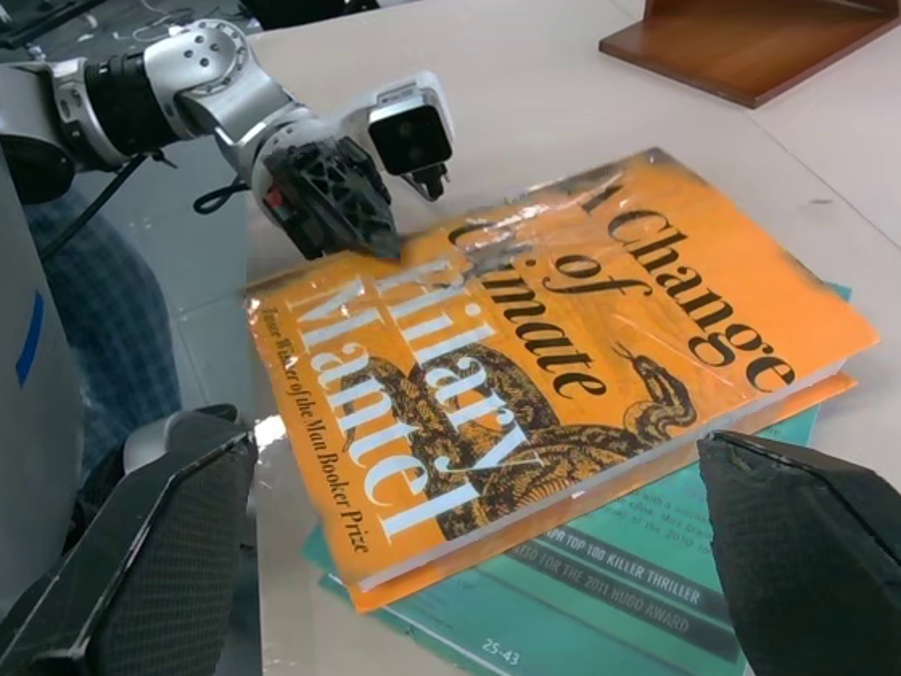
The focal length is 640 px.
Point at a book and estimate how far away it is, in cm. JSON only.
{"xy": [481, 387], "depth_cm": 29.0}
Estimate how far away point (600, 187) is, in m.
0.378
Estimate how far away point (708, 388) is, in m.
0.273
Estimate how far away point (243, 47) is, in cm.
38.2
